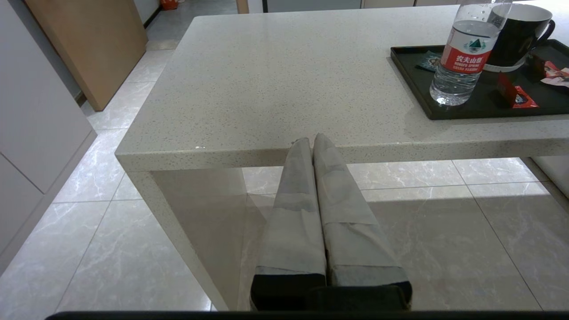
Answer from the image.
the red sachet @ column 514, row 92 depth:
18.1 inches
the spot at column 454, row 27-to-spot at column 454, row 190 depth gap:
39.3 inches
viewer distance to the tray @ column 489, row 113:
18.1 inches
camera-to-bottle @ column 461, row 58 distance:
16.9 inches
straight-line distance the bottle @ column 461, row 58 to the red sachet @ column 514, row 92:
4.7 inches
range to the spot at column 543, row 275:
43.8 inches
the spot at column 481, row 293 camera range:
42.4 inches
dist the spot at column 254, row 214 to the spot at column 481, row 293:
38.2 inches
